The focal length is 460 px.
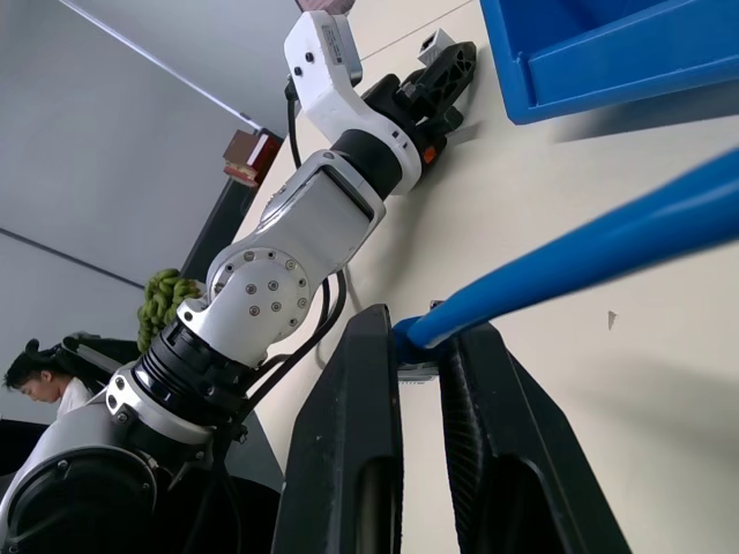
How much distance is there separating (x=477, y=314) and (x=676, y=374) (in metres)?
0.12

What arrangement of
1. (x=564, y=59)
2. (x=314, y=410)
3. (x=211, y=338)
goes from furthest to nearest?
(x=211, y=338)
(x=564, y=59)
(x=314, y=410)

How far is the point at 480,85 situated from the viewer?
0.31m

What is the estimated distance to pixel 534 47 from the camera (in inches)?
7.74

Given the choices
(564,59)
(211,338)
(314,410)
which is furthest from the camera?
(211,338)

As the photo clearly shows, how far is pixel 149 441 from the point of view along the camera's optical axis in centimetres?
25.0

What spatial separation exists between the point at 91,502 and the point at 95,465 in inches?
0.68

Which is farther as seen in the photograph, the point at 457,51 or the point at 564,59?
the point at 457,51

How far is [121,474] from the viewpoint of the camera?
230mm

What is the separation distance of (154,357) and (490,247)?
19.6 centimetres

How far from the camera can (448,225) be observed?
277 millimetres

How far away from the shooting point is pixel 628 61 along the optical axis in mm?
160

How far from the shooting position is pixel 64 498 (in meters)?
0.21

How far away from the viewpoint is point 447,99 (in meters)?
0.29

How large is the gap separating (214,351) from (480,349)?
0.675 ft

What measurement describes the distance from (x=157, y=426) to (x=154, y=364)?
0.112 ft

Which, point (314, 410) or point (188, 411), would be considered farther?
point (188, 411)

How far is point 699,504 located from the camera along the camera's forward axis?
0.13 metres

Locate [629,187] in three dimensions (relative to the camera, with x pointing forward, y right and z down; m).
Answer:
(0.184, 0.108, -0.037)

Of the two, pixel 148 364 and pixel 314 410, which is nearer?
pixel 314 410

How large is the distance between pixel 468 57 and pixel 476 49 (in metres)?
0.04

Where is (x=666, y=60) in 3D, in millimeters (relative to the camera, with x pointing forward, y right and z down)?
(151, 101, -73)

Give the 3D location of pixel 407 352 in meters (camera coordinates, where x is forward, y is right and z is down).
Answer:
(0.084, 0.008, 0.014)
